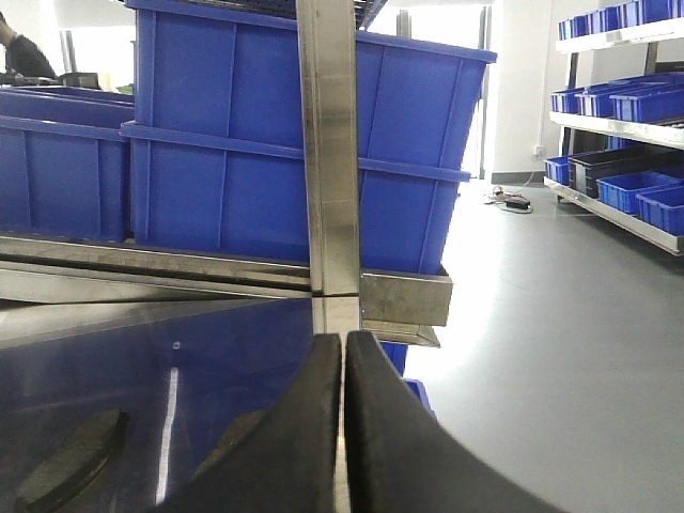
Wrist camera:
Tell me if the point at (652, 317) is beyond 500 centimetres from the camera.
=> no
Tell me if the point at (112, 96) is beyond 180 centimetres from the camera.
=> no
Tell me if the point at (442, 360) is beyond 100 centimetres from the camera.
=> yes
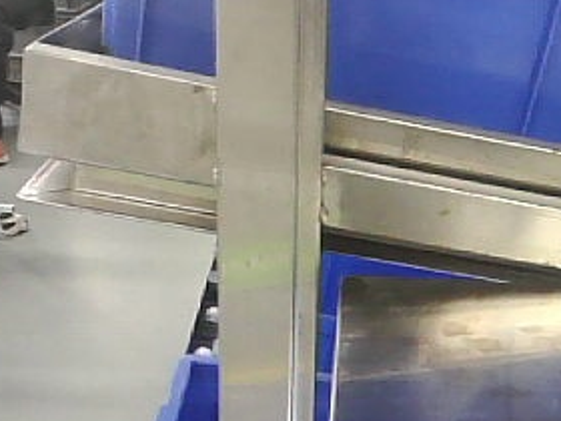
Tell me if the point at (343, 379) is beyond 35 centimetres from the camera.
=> yes
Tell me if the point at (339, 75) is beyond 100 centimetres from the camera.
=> no
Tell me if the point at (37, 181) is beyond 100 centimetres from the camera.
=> no
